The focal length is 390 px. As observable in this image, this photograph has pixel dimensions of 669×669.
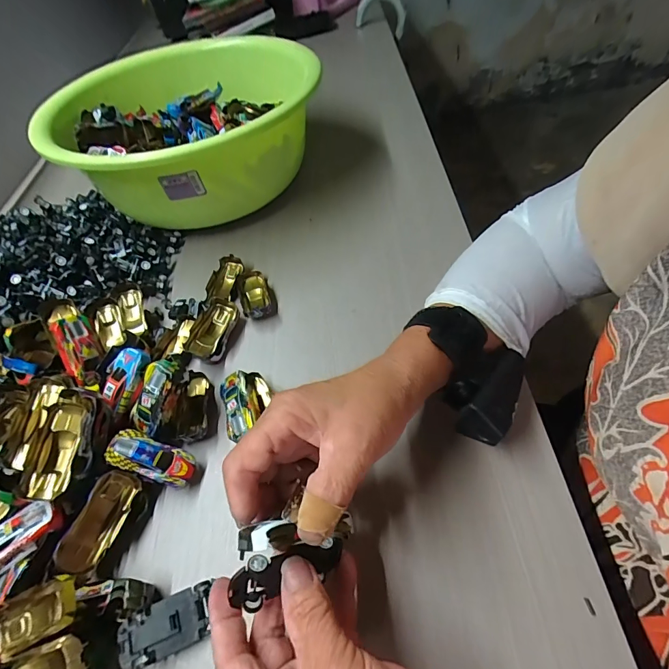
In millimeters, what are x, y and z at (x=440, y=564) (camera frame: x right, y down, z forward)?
(68, 148, 251)

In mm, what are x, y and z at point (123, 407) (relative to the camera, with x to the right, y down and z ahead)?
(-166, 57, 308)

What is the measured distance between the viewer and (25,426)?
0.290m

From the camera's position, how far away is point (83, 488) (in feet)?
0.950

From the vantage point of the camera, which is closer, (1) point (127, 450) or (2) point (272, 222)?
(1) point (127, 450)

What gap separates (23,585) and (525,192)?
2042 mm

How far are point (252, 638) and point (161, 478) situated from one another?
0.129 m

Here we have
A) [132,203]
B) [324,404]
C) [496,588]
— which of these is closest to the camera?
[324,404]

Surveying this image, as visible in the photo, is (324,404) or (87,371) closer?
(324,404)

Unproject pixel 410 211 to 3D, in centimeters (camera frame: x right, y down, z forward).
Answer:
(9.2, -14.8, 47.3)

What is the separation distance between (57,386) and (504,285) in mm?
348

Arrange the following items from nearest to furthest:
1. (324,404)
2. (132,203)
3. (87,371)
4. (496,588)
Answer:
(324,404) → (496,588) → (87,371) → (132,203)

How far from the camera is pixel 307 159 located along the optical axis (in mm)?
559

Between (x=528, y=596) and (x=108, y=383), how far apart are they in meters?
0.327

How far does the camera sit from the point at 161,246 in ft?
1.546

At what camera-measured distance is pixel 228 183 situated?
0.413 m

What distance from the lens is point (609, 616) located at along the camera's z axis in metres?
0.222

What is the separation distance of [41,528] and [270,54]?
0.567 m

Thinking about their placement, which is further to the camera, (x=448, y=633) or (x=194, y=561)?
(x=194, y=561)

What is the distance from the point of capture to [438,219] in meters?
0.457

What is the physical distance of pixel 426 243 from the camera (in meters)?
0.450

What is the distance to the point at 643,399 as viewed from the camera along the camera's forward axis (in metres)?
0.219

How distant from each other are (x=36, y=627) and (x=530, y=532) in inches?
12.31
